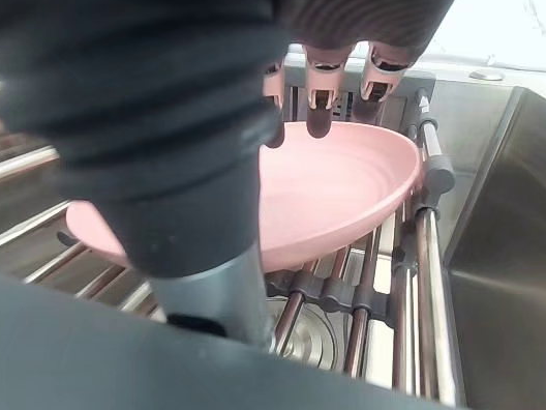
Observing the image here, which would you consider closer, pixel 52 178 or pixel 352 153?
pixel 52 178

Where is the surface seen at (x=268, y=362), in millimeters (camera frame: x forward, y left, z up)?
(48, 1, -25)

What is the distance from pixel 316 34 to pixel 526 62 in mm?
444

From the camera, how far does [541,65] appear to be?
0.373 meters

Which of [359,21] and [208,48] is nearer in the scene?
[208,48]

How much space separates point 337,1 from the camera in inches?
2.47

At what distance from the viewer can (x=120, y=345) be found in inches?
2.09

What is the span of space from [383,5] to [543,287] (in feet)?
0.790

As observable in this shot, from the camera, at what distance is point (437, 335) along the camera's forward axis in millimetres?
77

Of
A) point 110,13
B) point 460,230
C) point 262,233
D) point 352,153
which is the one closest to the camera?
point 110,13

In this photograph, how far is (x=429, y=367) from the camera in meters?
0.071

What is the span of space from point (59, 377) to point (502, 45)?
1.656 feet

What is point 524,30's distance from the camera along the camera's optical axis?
0.366 meters

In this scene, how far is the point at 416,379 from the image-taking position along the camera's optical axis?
0.086 meters

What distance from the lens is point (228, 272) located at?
0.202 feet

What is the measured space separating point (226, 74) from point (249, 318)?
5.0cm

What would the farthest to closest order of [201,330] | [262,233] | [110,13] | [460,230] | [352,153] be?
[460,230] → [352,153] → [262,233] → [201,330] → [110,13]

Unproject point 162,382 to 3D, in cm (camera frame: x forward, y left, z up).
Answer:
(4.6, 1.7, -2.7)

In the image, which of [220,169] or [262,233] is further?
[262,233]

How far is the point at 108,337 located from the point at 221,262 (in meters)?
0.023

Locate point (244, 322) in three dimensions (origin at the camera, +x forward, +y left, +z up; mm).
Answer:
(69, 6, -27)

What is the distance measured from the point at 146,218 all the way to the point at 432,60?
461mm

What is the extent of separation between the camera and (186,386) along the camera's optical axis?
1.77 inches
